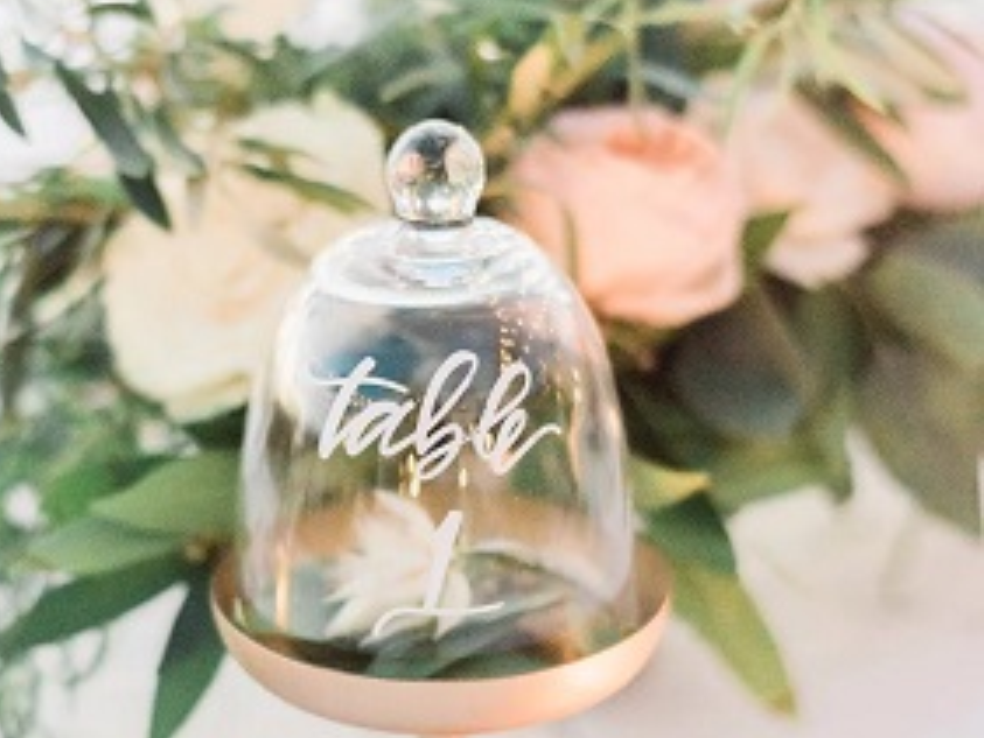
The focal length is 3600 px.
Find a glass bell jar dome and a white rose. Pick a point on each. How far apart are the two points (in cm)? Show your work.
Glass bell jar dome: pixel (435, 452), depth ≈ 91.5 cm
White rose: pixel (229, 257), depth ≈ 104.9 cm
Offset in the image plane ≈ 8.1 cm
Depth offset = 104.9 - 91.5 = 13.4 cm
Distance = sqrt(offset in the image plane^2 + depth offset^2) = sqrt(8.1^2 + 13.4^2) = 15.7 cm
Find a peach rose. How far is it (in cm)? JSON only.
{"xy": [635, 211], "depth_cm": 104.2}
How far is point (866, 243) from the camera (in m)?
1.11
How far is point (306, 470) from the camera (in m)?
0.93
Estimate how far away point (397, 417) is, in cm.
91.5
